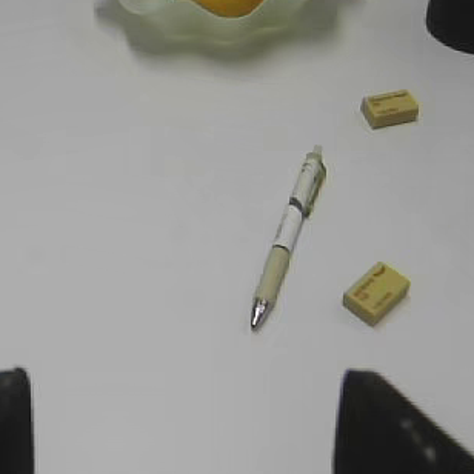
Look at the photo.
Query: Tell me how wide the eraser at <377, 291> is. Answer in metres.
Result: 0.021 m
